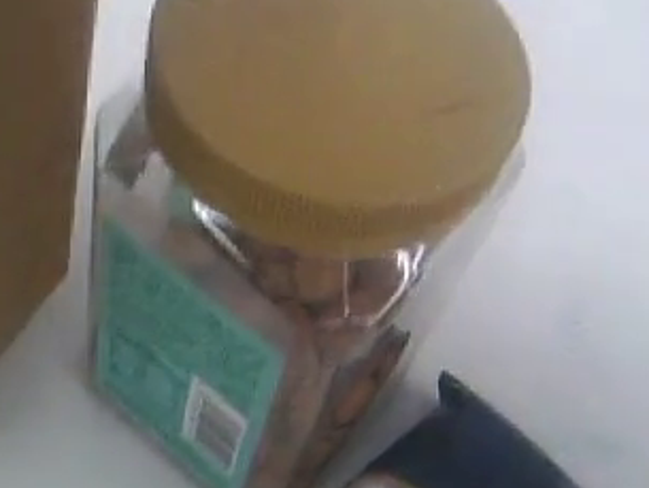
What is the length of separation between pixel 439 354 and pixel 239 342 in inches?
6.23

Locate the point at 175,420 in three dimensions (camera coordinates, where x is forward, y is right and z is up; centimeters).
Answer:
(33.6, -4.8, -5.8)

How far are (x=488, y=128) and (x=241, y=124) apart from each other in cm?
5.8

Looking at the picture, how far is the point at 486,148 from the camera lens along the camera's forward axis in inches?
9.83

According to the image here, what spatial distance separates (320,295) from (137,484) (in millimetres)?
146

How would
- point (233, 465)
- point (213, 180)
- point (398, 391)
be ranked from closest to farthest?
1. point (213, 180)
2. point (233, 465)
3. point (398, 391)

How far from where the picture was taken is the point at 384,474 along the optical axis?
0.355m

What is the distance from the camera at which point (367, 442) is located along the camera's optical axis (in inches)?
15.08

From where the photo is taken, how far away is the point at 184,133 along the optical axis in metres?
0.238

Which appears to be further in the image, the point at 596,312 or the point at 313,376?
the point at 596,312

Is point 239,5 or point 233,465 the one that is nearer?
point 239,5

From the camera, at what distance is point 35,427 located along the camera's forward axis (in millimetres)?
364

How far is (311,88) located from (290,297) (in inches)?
1.97

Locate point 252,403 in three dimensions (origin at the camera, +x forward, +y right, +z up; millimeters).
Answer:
(292, -20, -45)

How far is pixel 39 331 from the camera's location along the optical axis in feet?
1.275

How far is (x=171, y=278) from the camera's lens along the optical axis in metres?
0.278

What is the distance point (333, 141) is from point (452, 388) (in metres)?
0.167

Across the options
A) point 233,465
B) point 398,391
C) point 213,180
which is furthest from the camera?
point 398,391

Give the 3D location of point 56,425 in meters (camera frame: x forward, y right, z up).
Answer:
(0.366, -0.096, -0.065)

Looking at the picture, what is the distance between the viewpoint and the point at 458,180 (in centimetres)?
24.4

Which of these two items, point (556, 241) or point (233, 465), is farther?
point (556, 241)

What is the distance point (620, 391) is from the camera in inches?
16.64

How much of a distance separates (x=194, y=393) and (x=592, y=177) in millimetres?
249
